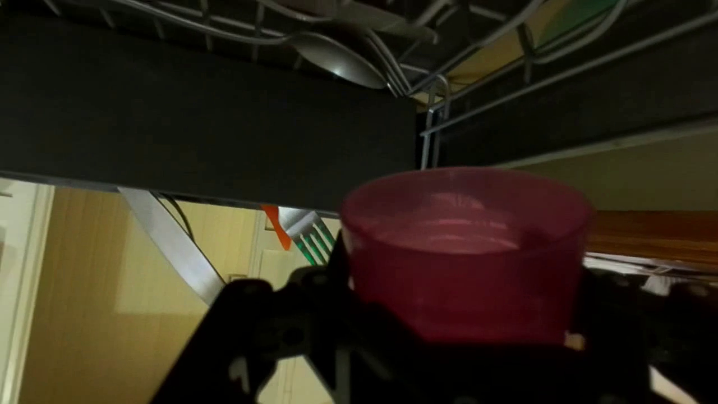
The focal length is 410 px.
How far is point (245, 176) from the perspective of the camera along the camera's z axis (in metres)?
0.291

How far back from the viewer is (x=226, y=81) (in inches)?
11.65

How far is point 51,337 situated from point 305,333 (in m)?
2.894

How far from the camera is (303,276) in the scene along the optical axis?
121 mm

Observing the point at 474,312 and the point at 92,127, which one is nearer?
the point at 474,312

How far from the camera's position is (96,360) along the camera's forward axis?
2384mm

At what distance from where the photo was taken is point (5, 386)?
1526 millimetres

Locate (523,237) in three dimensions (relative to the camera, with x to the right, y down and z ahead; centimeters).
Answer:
(6.4, 1.3, 16.3)

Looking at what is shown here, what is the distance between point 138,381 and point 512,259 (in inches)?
114.30

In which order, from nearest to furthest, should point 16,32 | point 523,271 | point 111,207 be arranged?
point 523,271, point 16,32, point 111,207

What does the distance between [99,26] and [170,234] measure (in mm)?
146

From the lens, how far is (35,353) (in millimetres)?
2290

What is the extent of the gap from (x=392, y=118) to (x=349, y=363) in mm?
261

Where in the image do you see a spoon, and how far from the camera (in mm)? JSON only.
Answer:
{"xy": [339, 58], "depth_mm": 246}

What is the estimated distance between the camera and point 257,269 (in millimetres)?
1875

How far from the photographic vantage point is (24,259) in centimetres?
156.5

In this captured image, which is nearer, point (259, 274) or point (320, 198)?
point (320, 198)

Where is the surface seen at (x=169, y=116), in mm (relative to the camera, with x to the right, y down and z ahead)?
(-131, -59, 280)
